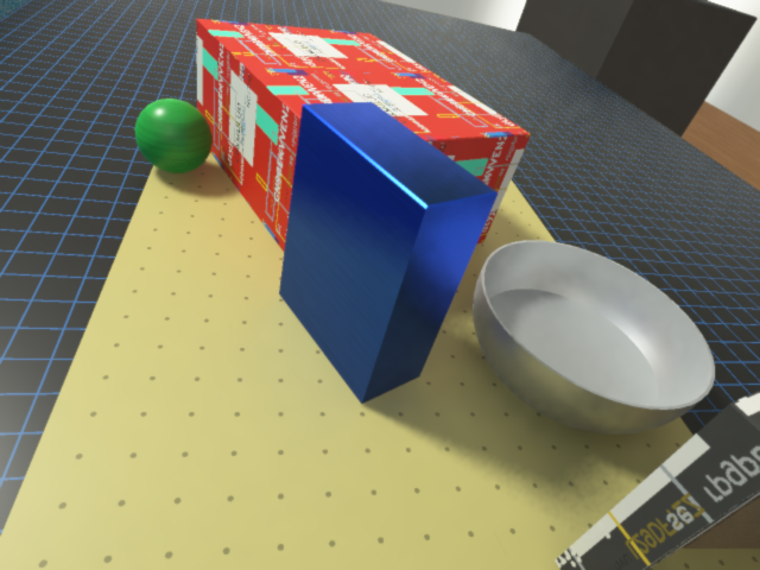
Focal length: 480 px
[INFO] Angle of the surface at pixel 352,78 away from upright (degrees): 90
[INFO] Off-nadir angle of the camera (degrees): 52
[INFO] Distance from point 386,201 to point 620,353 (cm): 22.8
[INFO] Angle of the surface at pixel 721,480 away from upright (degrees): 0
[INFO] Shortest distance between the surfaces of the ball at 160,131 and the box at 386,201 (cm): 14.3
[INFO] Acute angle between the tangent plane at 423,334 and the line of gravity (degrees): 0
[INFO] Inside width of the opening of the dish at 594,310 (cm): 14.4
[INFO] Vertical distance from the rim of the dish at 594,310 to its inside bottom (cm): 3.8
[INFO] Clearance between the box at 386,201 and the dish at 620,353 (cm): 3.6
